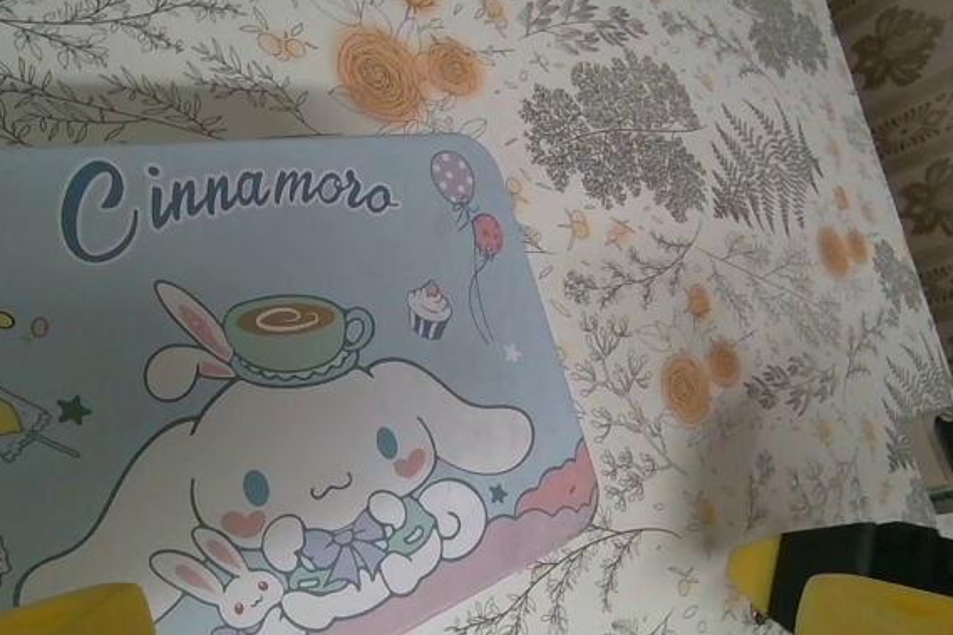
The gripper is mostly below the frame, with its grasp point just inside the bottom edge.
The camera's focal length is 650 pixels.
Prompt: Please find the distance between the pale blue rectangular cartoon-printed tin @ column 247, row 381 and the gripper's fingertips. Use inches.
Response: 3.3 in

